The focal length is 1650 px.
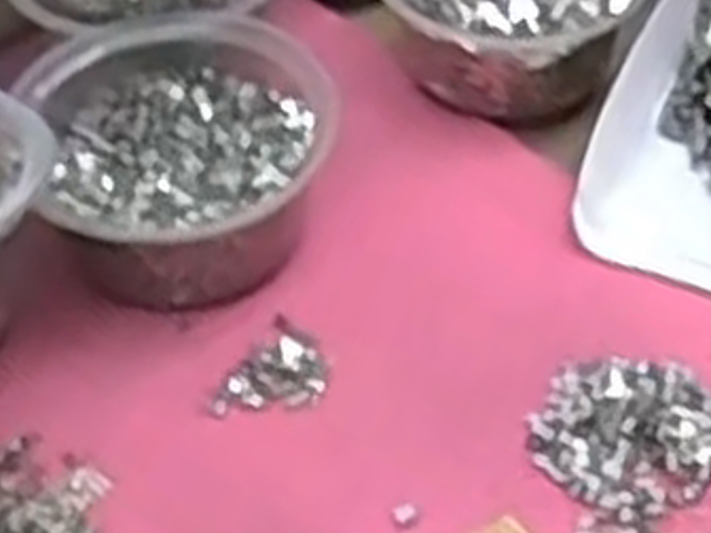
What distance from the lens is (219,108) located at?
61.5cm

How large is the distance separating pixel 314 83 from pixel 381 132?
0.195 ft

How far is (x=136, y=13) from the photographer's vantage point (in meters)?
0.614

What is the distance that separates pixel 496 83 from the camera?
0.633 meters

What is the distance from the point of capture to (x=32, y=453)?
1.791ft

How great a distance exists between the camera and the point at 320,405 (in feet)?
1.812

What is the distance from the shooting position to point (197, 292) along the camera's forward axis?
0.581 metres

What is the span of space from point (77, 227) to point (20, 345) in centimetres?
5.6

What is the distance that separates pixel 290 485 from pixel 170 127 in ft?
0.512

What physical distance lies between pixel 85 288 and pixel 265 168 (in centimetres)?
7.8

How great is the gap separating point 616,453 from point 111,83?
0.239 meters

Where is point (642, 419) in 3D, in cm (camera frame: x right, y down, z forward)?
(9.1, 4.8, 52.9)

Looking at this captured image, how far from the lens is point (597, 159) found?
603 millimetres

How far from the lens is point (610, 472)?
51.9cm

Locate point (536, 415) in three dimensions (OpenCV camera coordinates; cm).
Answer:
(5.8, 4.7, 53.5)

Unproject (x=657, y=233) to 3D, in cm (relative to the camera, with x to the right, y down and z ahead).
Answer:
(10.7, -1.2, 58.9)

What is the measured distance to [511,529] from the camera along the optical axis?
1.669 ft
